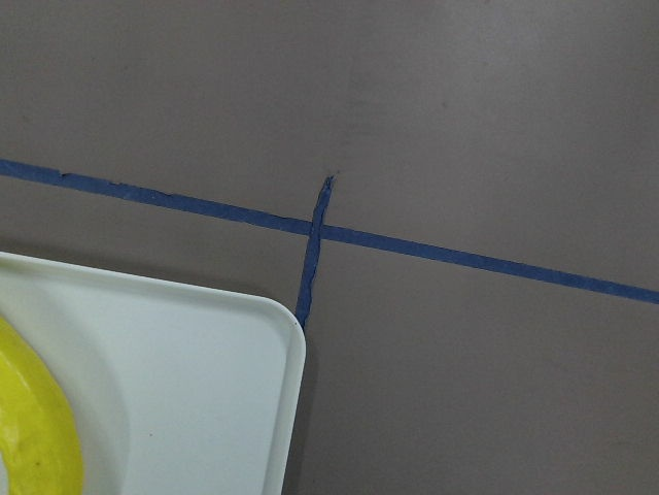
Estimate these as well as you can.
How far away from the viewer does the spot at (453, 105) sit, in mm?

Roughly 358 mm

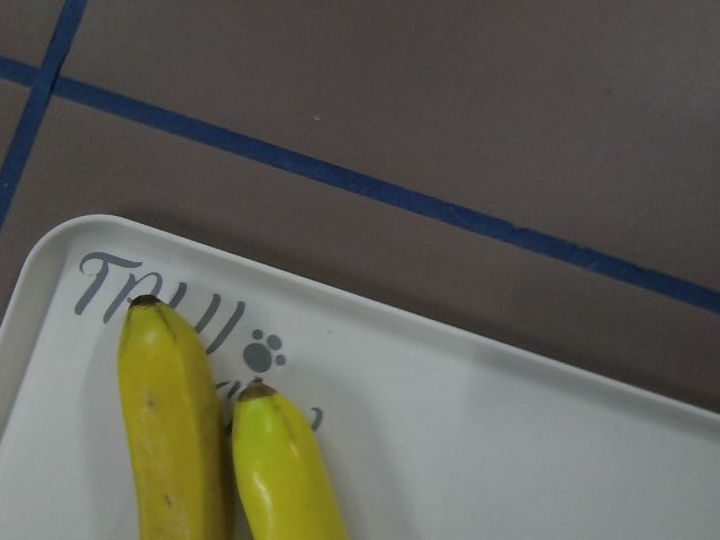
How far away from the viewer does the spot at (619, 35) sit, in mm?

Roughly 256 mm

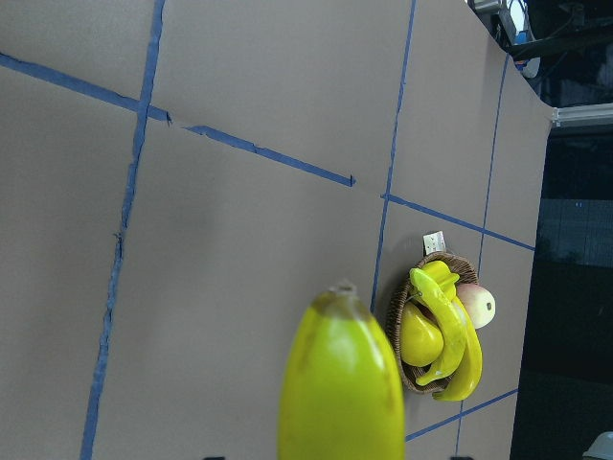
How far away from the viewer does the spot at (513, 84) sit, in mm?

Roughly 1048 mm

